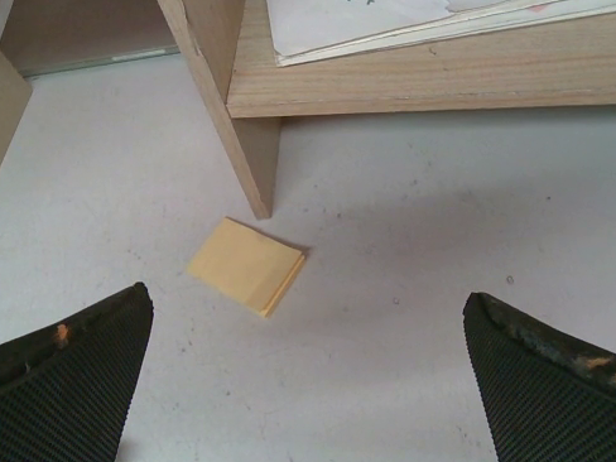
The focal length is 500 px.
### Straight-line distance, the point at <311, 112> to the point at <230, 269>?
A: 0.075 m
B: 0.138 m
B

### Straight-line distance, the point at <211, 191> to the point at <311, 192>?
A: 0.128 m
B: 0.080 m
B

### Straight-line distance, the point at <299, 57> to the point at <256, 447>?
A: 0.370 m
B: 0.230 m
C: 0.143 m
B

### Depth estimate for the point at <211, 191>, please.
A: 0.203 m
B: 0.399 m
B

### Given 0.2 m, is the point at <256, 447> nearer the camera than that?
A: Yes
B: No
B

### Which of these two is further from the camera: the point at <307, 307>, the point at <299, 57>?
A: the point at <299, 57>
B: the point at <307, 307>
B

